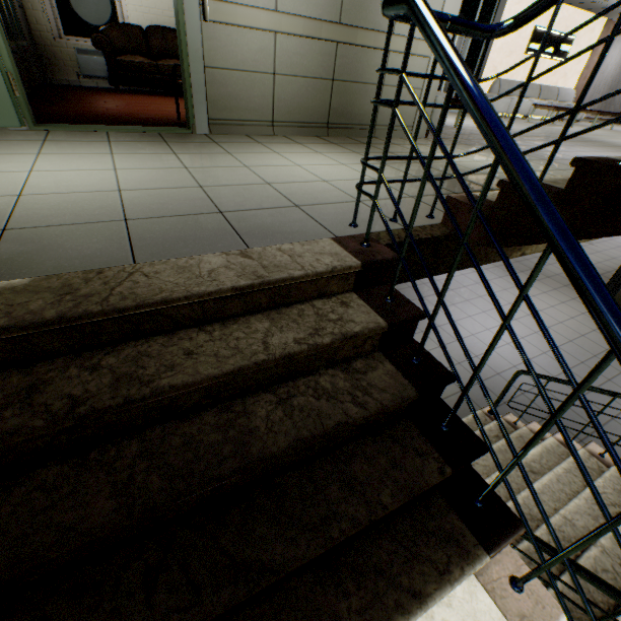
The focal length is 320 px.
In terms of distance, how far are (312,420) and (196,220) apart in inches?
48.7

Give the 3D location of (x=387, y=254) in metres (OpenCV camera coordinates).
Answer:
(0.39, -0.29, 1.67)

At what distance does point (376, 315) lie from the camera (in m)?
1.54

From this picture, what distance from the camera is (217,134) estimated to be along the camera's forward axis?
153 inches

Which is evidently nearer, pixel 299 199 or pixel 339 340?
pixel 339 340

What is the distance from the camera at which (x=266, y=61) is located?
12.2 feet

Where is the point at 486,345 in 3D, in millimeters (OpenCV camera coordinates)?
(3651, 730, 6776)

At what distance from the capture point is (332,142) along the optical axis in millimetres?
4190

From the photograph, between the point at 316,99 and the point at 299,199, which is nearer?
the point at 299,199

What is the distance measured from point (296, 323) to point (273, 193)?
1254mm

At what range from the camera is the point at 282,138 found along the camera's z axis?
4.08m

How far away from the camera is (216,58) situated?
3.50 metres

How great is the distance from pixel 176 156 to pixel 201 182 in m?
0.77

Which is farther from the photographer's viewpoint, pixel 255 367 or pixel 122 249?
pixel 122 249

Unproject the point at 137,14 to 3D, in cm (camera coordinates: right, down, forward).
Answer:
(-347, -593, 649)

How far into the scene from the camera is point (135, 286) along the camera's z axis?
1225 mm

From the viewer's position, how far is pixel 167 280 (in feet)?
4.20

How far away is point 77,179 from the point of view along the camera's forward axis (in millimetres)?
2132

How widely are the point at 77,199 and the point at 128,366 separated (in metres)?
1.31

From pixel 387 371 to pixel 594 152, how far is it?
24.0 feet

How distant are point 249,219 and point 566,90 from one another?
1767cm

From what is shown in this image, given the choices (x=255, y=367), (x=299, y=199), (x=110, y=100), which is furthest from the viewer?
(x=110, y=100)

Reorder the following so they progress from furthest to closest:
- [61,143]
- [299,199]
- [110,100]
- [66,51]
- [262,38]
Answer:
1. [66,51]
2. [110,100]
3. [262,38]
4. [61,143]
5. [299,199]
